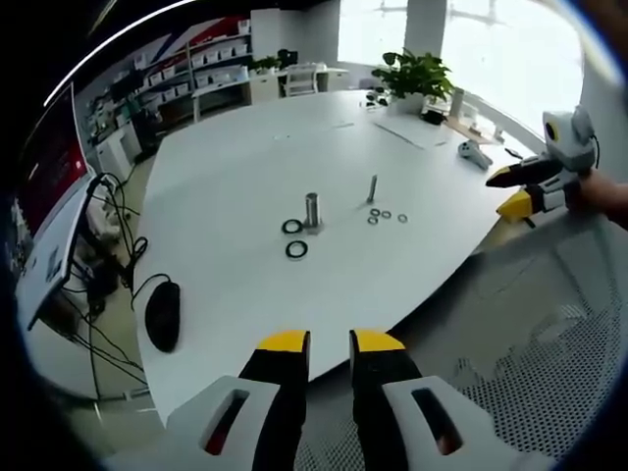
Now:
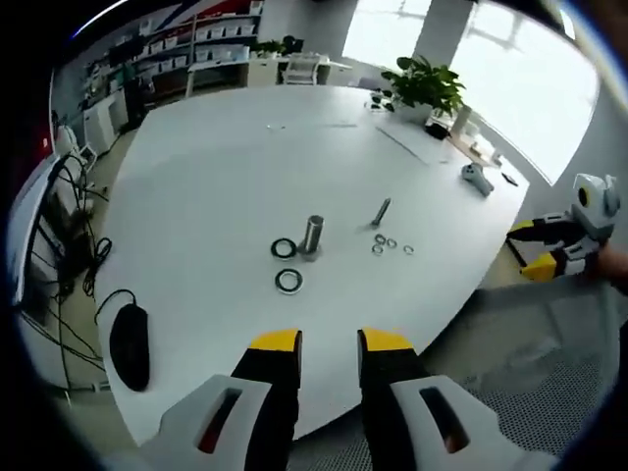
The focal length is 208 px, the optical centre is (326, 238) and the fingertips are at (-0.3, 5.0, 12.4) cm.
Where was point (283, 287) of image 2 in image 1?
[291, 254]
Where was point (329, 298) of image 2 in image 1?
[331, 262]
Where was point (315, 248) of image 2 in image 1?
[317, 222]
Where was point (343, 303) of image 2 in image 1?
[344, 265]
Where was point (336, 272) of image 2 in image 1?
[336, 240]
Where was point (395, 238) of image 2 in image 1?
[390, 210]
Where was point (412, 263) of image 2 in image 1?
[407, 229]
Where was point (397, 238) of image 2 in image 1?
[392, 210]
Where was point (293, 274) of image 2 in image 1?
[300, 244]
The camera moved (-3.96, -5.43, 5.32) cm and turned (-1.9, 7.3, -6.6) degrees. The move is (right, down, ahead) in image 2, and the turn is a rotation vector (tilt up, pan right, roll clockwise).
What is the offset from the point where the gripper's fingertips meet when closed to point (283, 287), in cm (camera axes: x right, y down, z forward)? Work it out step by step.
Match in image 1: (291, 254)
Lens distortion: small
Corrected for the turn = (291, 254) rotated by (1.9, -7.3, 6.6) degrees = (262, 242)
Disparity in y = 242 − 287 = -45 px
Pixels from centre = 242 − 238 = 4 px
Depth = (focal length × move down − pixels from centre × move ahead) ÷ disparity = (208 × (-5.43) − 4 × 5.32) ÷ (-45) = (-1129.44 − 21.28) ÷ (-45) = -1150.72 ÷ (-45) = 25.6 cm
Right of the camera ≈ -5.5 cm
Down from the camera ≈ 6.2 cm
Offset = (right, down, depth) − fingertips = (-5.5, 6.2, 25.6) − (-0.3, 5.0, 12.4) = (-5.2, 1.2, 13.2) cm
Would closing now pinch that exact spot? no
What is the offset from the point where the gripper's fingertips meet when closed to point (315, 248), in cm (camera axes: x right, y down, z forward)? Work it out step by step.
Match in image 1: (317, 222)
Lens distortion: small
Corrected for the turn = (317, 222) rotated by (1.9, -7.3, 6.6) degrees = (292, 212)
Disparity in y = 212 − 248 = -36 px
Pixels from centre = 212 − 238 = -26 px
Depth = (focal length × move down − pixels from centre × move ahead) ÷ disparity = (208 × (-5.43) − (-26) × 5.32) ÷ (-36) = (-1129.44 − (-138.32)) ÷ (-36) = -991.12 ÷ (-36) = 27.5 cm
Right of the camera = (x − centre x) × depth ÷ focal length = (315 − 326) × 27.5 ÷ 208 = -1.5 cm
Down from the camera = (y − centre y) × depth ÷ focal length = (248 − 238) × 27.5 ÷ 208 = 1.3 cm
Offset = (right, down, depth) − fingertips = (-1.5, 1.3, 27.5) − (-0.3, 5.0, 12.4) = (-1.2, -3.7, 15.1) cm
Would closing now pinch that exact spot? no
